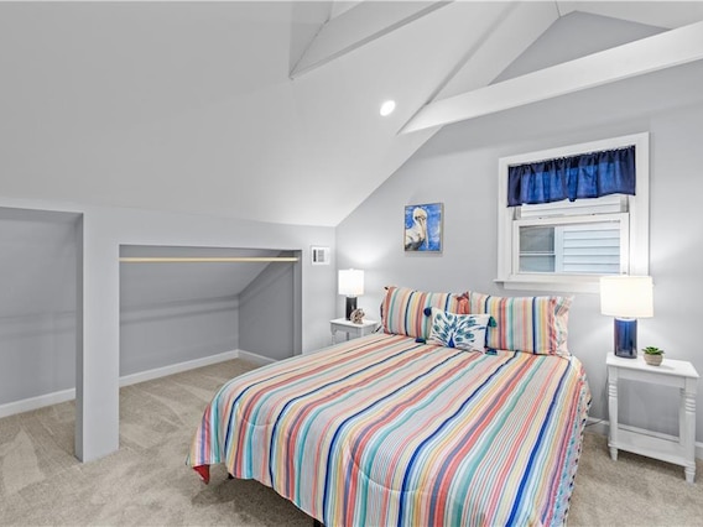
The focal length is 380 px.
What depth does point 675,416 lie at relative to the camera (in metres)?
2.55

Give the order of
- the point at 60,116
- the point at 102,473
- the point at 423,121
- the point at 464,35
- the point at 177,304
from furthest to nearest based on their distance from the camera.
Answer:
the point at 177,304 > the point at 423,121 > the point at 464,35 > the point at 102,473 > the point at 60,116

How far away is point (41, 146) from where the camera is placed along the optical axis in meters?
1.83

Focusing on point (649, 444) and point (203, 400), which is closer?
point (649, 444)

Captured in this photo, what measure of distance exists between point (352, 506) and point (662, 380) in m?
2.01

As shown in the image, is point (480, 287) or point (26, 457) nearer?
point (26, 457)

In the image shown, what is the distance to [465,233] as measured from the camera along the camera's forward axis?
11.1 ft

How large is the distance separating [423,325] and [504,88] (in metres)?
1.87

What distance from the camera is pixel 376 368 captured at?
87.9 inches

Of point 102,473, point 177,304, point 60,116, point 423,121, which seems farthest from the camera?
point 177,304

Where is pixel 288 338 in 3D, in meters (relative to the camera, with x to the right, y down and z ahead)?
(-0.70, 0.83, 4.19)

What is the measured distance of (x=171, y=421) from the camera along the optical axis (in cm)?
284

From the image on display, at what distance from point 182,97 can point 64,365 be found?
263 centimetres

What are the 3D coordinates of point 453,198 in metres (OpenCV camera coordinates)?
(0.92, -0.59, 3.44)

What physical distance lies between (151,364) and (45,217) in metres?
2.03

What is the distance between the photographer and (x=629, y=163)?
2643 mm

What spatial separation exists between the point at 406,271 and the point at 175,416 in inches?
93.2

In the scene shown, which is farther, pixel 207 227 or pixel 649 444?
pixel 207 227

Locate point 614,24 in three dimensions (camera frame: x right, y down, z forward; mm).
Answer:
(1893, -1728, 2796)

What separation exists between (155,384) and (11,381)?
3.55 ft

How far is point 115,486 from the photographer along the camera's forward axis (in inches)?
79.4

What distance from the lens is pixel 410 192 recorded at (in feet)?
12.1

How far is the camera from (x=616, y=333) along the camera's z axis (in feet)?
8.22
